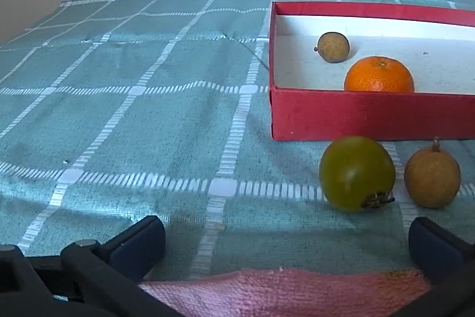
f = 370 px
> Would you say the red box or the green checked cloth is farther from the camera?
The red box
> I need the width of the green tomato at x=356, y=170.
33 millimetres
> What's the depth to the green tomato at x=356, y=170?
153 millimetres
